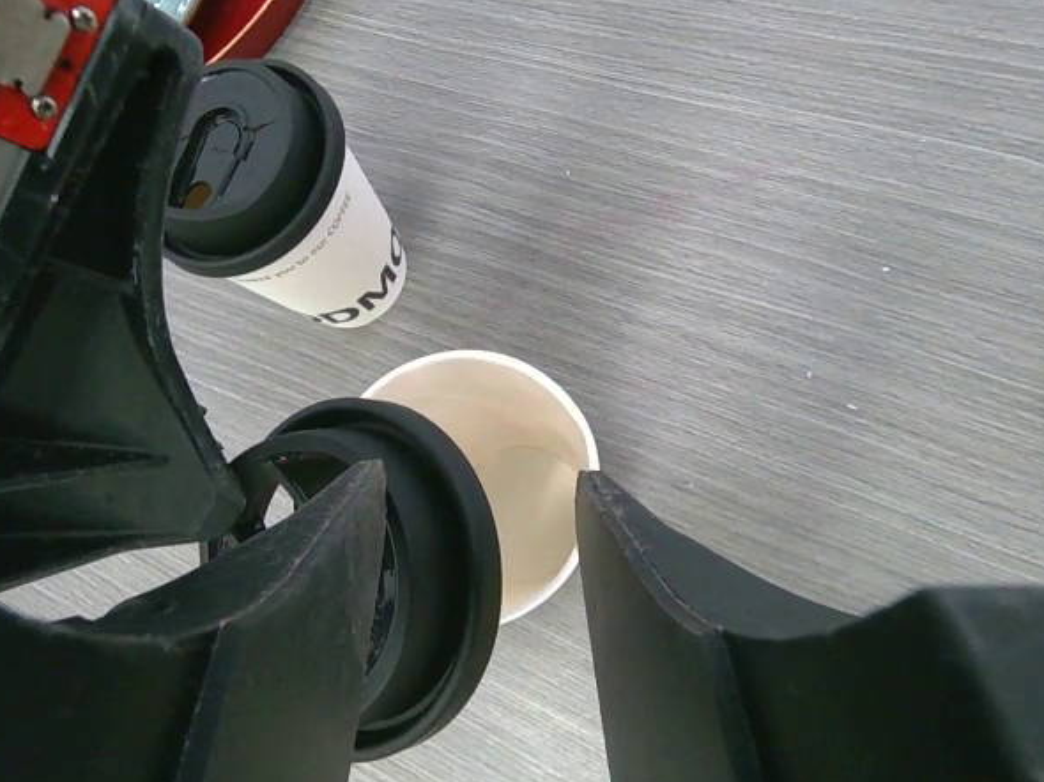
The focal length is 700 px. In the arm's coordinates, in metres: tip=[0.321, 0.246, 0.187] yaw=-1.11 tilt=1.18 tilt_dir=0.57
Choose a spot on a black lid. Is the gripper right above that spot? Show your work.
Black lid: at (261, 151)
Spot straight below the gripper: (482, 493)
Offset right in the image ≈ -0.096 m
Offset up in the image ≈ 0.133 m
Image right, in the arm's axes = (cos(yaw), sin(yaw)) = (cos(-1.11), sin(-1.11)) = (0.445, -0.896)
Image up, in the arm's axes = (-sin(yaw), cos(yaw)) = (0.896, 0.445)
Move = offset right · image right + offset up · image up = -0.096 · (0.445, -0.896) + 0.133 · (0.896, 0.445) = (0.076, 0.145) m
Goal = tip + move = (0.321, 0.246) + (0.076, 0.145) = (0.397, 0.391) m
Distance to move = √(0.076² + 0.145²) = 0.164 m
Lined up (within 0.02 m)? 0.164 ≥ 0.02, so no
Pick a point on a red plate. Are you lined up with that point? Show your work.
Red plate: at (241, 18)
Spot straight below the gripper: (482, 493)
Offset right in the image ≈ -0.197 m
Offset up in the image ≈ 0.323 m
Image right, in the arm's axes = (cos(yaw), sin(yaw)) = (cos(-1.11), sin(-1.11)) = (0.445, -0.896)
Image up, in the arm's axes = (-sin(yaw), cos(yaw)) = (0.896, 0.445)
Move = offset right · image right + offset up · image up = -0.197 · (0.445, -0.896) + 0.323 · (0.896, 0.445) = (0.202, 0.320) m
Goal = tip + move = (0.321, 0.246) + (0.202, 0.320) = (0.523, 0.566) m
Distance to move = √(0.202² + 0.320²) = 0.378 m
Lined up (within 0.02 m)? 0.378 ≥ 0.02, so no
